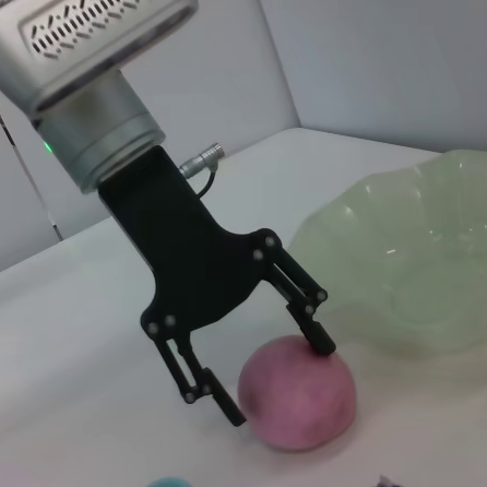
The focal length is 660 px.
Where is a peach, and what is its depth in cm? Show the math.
Location: (303, 395)
Edge pixels: (271, 340), (323, 445)
Apparent span = √((323 - 271)² + (445 - 340)²) = 117 px
True span ≈ 6.4 cm
Distance from the camera = focal length · true span / apparent span = 660 · 6.4 / 117 = 36.1 cm
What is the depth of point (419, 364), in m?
0.41
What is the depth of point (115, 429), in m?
0.46
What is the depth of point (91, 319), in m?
0.63
